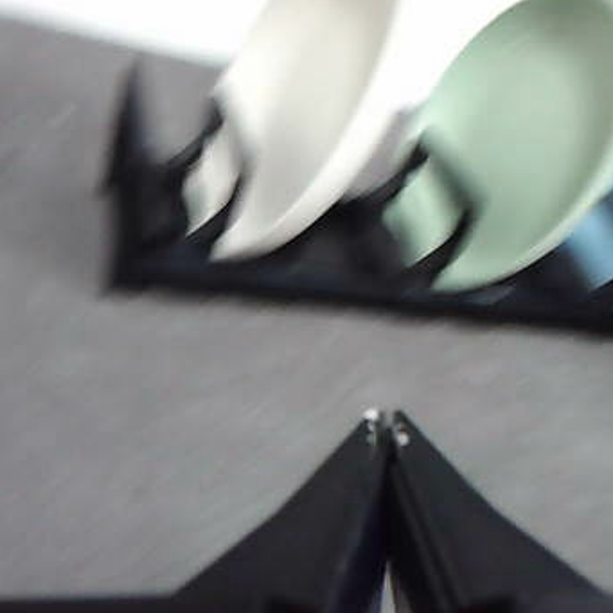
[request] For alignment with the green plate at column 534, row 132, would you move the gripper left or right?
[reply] Should be right.
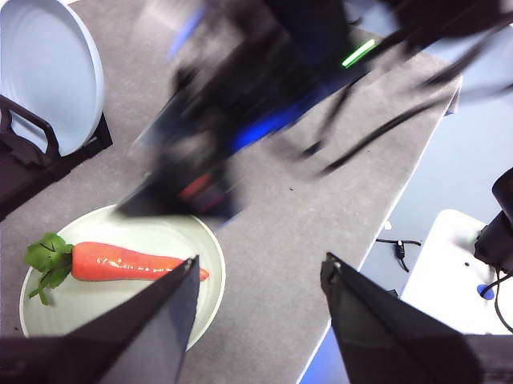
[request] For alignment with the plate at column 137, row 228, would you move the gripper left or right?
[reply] Should be left.
